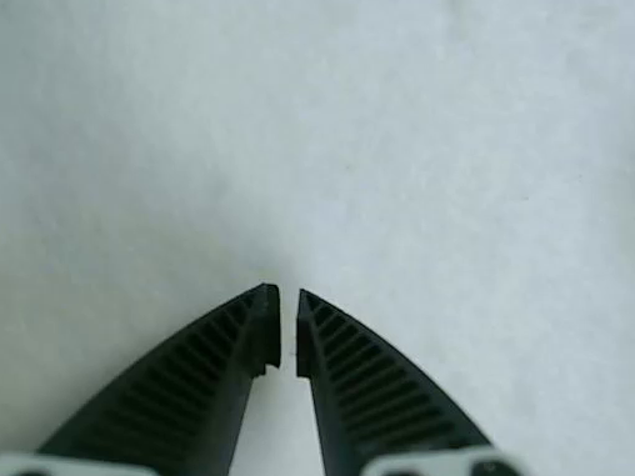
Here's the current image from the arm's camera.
how far away is the spot at pixel x=431, y=245 from the camera in this shot
[millimeters] Answer: about 138 mm
If I drew a straight line from the spot at pixel x=218, y=31 to the spot at pixel x=431, y=245, how long would it be? [millimeters] Answer: about 74 mm
If I'm looking through this camera, how far away is the spot at pixel x=216, y=145? [millimeters] Answer: about 137 mm
If I drew a straight line from the spot at pixel x=216, y=145 to the spot at pixel x=30, y=89, how long would it be? [millimeters] Answer: about 47 mm
Estimate the camera's range to the spot at pixel x=218, y=31. [millimeters] Answer: about 138 mm
